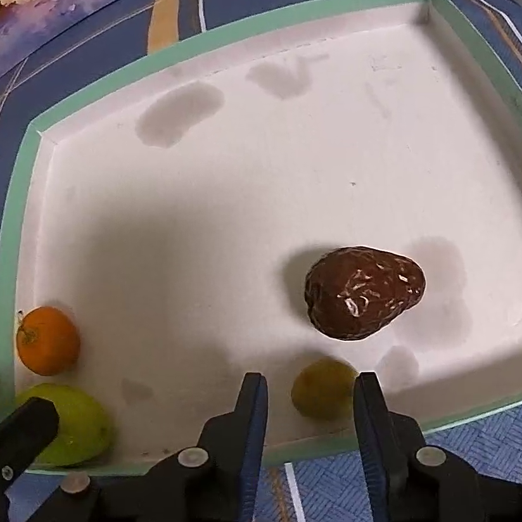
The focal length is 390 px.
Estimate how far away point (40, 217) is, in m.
0.21
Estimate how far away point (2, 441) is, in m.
0.10
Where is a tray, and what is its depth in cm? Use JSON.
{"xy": [176, 199], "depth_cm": 19.4}
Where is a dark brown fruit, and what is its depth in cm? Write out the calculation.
Pixel: (356, 287)
Edges: (310, 320), (405, 257)
Size in the image = sqrt((405 - 310)^2 + (320 - 257)^2) = 114 px
Real size ≈ 4.2 cm
Distance from the camera = focal length * real size / size in the image = 390 * 4.2 / 114 = 14.4 cm
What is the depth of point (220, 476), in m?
0.07
